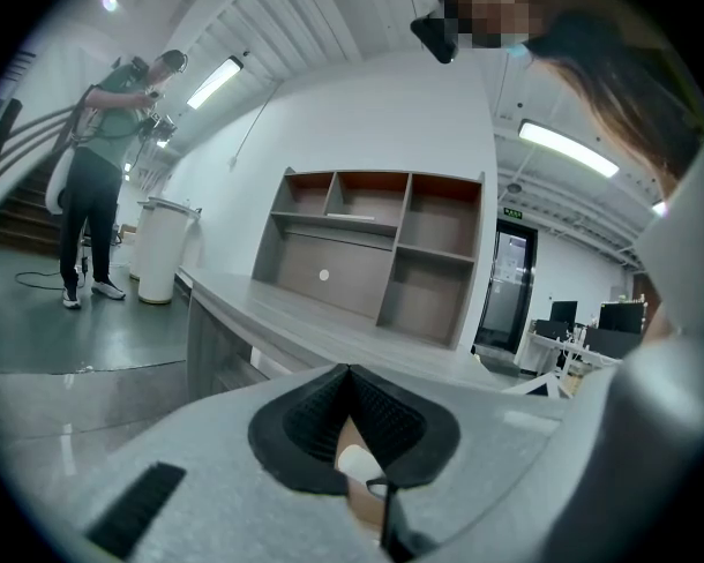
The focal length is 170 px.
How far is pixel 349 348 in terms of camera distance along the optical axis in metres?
0.303

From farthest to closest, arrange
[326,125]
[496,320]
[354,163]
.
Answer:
[496,320], [326,125], [354,163]

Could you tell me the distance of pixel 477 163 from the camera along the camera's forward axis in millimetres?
580

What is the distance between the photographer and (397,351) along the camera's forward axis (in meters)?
0.353

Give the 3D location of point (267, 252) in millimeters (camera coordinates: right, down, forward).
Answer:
(-416, -145, 796)

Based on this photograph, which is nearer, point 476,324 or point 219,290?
point 219,290

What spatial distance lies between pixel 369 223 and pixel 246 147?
156.1 cm

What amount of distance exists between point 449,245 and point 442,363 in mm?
447

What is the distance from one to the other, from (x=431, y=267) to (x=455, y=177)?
32.9 cm

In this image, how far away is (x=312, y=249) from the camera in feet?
2.624

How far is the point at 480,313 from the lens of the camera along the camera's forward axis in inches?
21.66

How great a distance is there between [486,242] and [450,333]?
1.210 ft

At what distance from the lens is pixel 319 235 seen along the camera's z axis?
78.6cm

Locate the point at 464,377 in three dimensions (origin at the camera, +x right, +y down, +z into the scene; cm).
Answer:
(21.0, 17.9, 26.9)

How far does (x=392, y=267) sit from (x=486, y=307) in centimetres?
322.7

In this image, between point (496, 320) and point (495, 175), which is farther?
point (496, 320)

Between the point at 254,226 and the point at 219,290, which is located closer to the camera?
the point at 219,290

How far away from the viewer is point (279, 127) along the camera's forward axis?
1055mm

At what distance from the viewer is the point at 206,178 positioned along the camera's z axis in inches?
56.40

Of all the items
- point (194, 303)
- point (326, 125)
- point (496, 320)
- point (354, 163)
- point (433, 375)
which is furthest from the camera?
point (496, 320)

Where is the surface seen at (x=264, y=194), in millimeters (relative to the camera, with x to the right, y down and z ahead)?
(-566, -571, 994)

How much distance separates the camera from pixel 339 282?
73.7 centimetres

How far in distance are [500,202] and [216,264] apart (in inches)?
152.26
